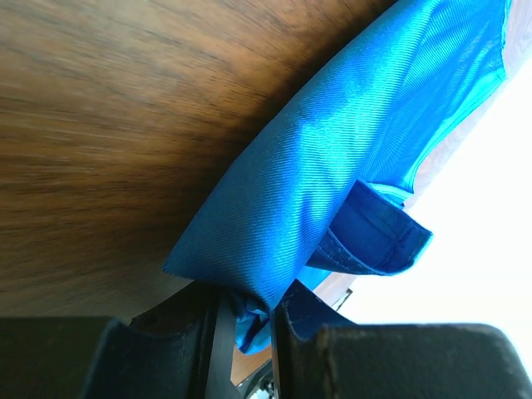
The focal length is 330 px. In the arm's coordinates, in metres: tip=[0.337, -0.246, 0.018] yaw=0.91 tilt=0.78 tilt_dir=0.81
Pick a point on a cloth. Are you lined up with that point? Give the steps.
Cloth: pixel (293, 205)
Spot straight below the gripper: (240, 243)
Error right in the picture ≈ -0.002 m
Error up in the picture ≈ 0.060 m
Picture right, in the arm's axes = (cos(yaw), sin(yaw)) = (cos(0.91), sin(0.91)) = (0.614, 0.790)
Picture up, in the arm's axes = (-sin(yaw), cos(yaw)) = (-0.790, 0.614)
Move = error right × picture right + error up × picture up = -0.002 × (0.614, 0.790) + 0.060 × (-0.790, 0.614) = (-0.049, 0.035) m
New position = tip + move = (0.337, -0.246) + (-0.049, 0.035) = (0.288, -0.211) m
Length of the move = √((-0.049)² + 0.035²) = 0.060 m
Lined up (within 0.02 m)? 0.060 ≥ 0.02, so no
